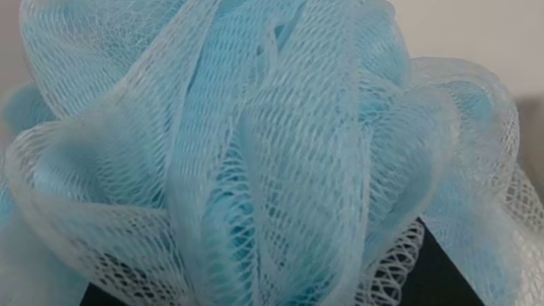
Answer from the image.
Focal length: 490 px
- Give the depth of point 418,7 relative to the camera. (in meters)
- about 0.441 m
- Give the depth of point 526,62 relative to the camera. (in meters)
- about 0.402 m
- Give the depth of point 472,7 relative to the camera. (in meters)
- about 0.436 m
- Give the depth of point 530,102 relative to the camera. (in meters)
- about 0.381 m
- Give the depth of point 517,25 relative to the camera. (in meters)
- about 0.422 m
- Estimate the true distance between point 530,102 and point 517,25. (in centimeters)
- about 8.1 cm
